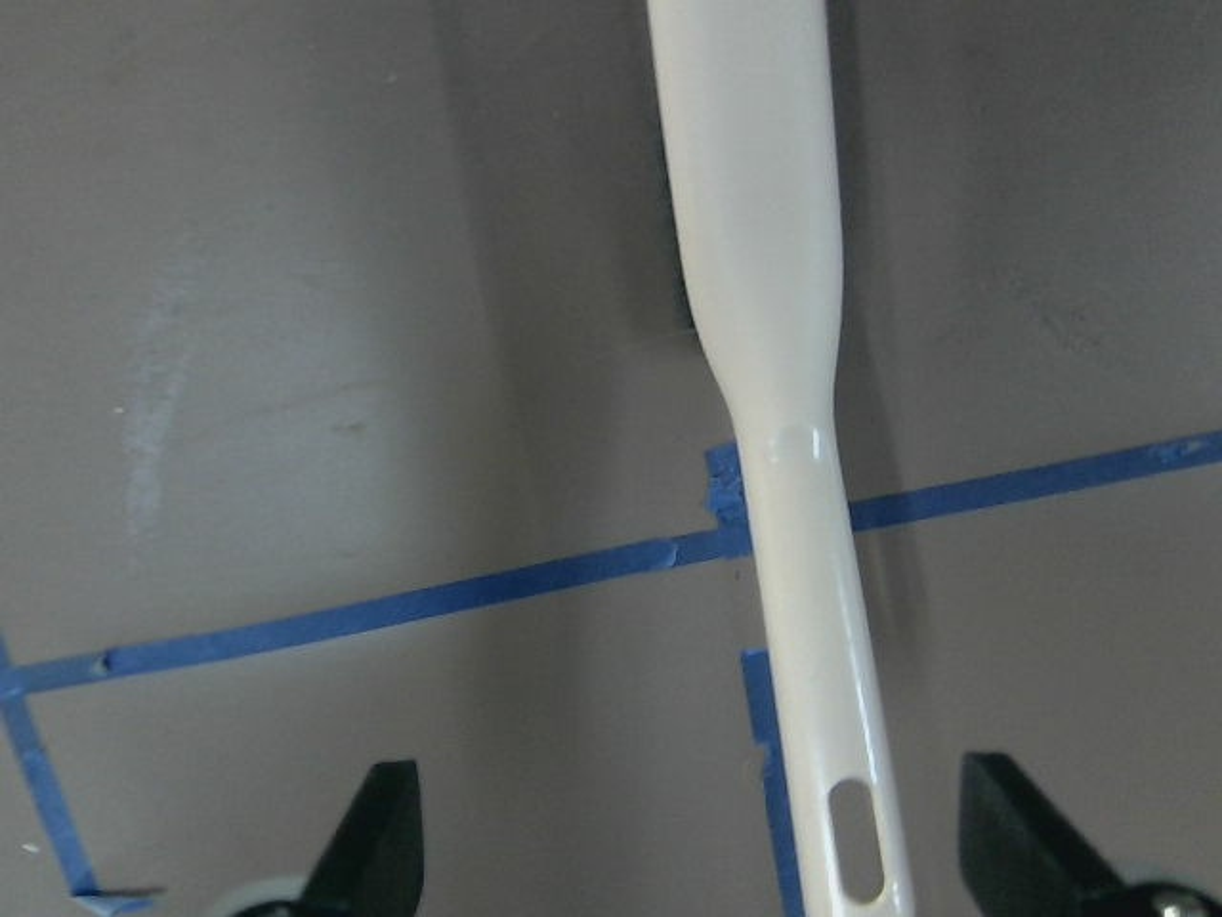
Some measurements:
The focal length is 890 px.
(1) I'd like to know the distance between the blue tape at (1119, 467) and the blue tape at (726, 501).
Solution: 0.120 meters
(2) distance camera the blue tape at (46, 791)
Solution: 0.296 meters
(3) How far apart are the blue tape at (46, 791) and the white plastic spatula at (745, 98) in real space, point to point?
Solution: 0.309 meters
